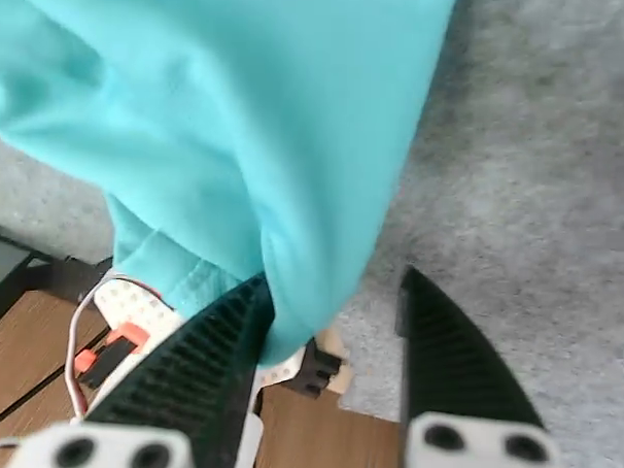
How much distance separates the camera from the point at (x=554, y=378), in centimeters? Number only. 22.2
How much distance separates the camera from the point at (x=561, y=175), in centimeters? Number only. 15.5
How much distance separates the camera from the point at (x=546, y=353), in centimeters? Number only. 21.1
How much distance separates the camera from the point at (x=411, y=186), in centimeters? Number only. 16.9
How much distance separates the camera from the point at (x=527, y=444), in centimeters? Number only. 7.8
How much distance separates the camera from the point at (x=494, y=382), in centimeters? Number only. 9.2
